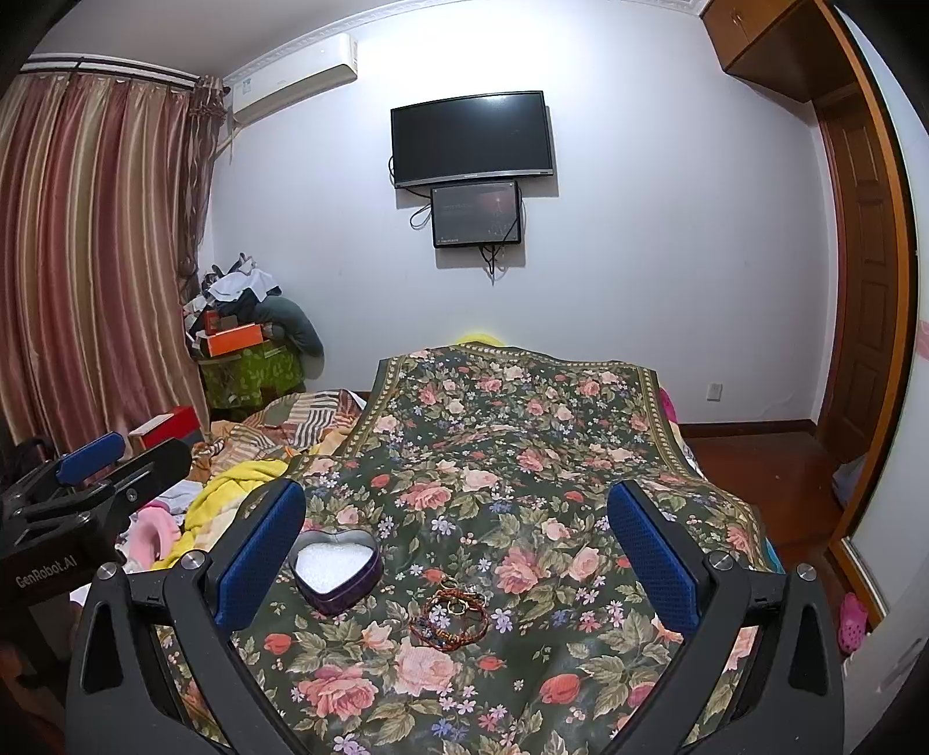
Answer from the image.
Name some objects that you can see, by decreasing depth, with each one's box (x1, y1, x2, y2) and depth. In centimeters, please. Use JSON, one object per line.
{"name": "striped curtain", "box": [177, 76, 226, 302], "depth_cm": 162.7}
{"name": "red box", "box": [204, 310, 220, 336], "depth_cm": 151.2}
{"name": "orange box", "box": [207, 323, 263, 357], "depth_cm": 149.7}
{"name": "small black monitor", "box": [431, 181, 522, 249], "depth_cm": 144.6}
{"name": "black flat-screen television", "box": [391, 91, 553, 188], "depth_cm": 130.9}
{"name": "yellow cloth", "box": [152, 460, 287, 570], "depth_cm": 58.4}
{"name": "heart-shaped box", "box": [287, 530, 383, 616], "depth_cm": 28.9}

